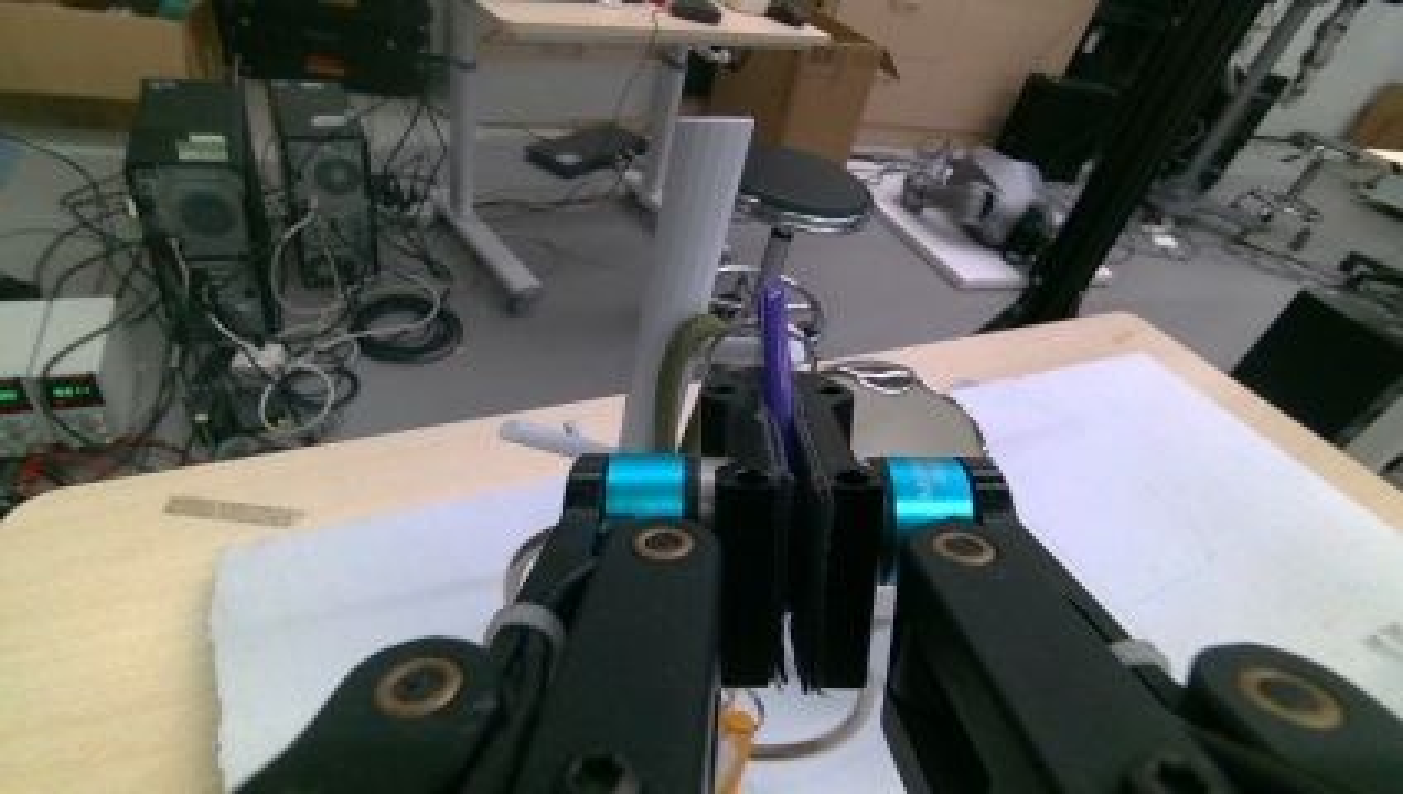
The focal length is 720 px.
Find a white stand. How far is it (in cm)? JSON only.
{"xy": [703, 163], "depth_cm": 18.8}
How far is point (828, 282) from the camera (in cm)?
209.8
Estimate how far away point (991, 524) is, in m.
0.079
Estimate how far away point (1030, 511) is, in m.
0.496
